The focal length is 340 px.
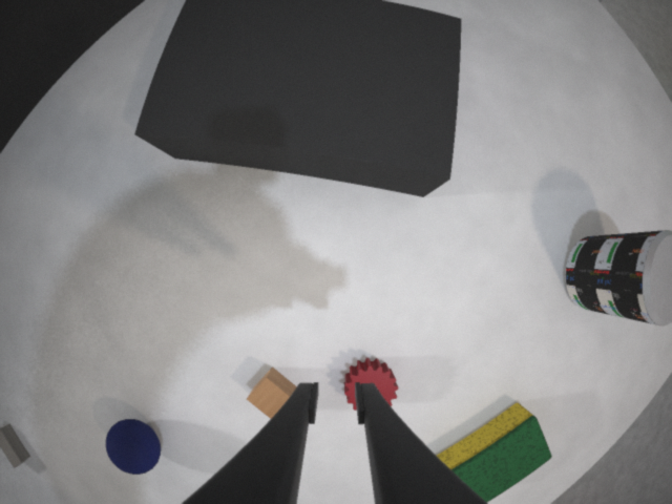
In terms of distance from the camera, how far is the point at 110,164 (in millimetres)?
279

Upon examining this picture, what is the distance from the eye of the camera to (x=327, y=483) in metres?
0.28

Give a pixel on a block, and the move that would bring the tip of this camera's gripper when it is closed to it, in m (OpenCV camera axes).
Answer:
[13, 446], offset (-0.447, 0.207, 0.111)

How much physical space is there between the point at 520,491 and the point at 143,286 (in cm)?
45.3

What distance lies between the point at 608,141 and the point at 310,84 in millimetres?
328

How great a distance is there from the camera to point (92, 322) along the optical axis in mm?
278

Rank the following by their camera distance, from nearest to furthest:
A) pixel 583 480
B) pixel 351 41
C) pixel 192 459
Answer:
1. pixel 351 41
2. pixel 192 459
3. pixel 583 480

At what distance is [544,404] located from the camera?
0.904 ft

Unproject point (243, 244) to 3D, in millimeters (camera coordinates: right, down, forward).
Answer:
(-78, -7, 278)

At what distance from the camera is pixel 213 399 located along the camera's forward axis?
0.909 feet

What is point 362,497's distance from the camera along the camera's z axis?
0.904ft

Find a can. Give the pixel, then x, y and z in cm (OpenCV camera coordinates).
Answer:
[623, 275], at (21.8, 1.8, 19.3)

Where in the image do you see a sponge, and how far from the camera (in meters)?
(499, 453), 0.237 meters

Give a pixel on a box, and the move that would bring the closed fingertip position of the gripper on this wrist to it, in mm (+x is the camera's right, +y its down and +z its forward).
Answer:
[311, 90], offset (-17, -169, 58)

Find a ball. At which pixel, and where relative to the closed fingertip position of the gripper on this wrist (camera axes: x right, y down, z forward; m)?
(132, 446), offset (-0.181, 0.110, 0.081)

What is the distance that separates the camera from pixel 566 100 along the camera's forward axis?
0.28 meters

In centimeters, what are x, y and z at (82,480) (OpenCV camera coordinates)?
(-32.4, 29.2, 27.6)

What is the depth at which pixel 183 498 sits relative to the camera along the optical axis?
0.28 m

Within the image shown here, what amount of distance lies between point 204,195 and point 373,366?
0.668 ft

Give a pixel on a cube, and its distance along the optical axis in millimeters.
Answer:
(271, 393), 250 millimeters

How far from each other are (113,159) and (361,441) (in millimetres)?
361

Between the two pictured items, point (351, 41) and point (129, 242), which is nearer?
point (351, 41)

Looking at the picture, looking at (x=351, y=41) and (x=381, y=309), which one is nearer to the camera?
(x=351, y=41)
